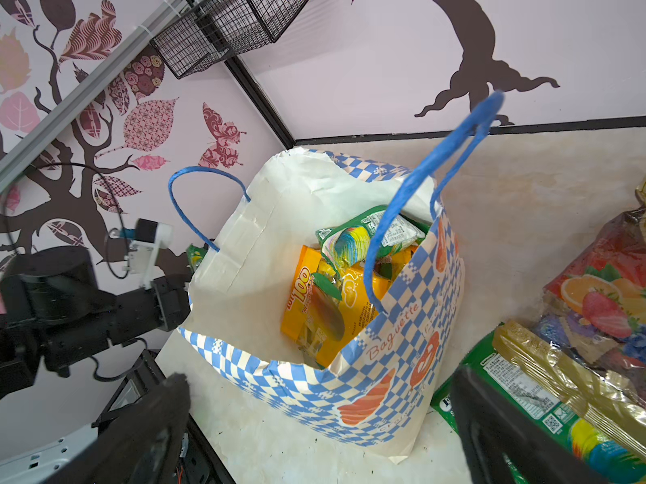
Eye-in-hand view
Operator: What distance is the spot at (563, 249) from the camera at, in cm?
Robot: 37.6 cm
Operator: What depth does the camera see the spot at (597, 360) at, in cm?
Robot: 26.6 cm
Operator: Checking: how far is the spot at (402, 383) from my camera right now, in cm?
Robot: 21.6 cm
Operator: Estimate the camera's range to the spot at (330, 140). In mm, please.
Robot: 829 mm
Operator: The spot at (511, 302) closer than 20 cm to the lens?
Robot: Nope
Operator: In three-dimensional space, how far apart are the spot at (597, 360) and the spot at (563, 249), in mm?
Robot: 161 mm
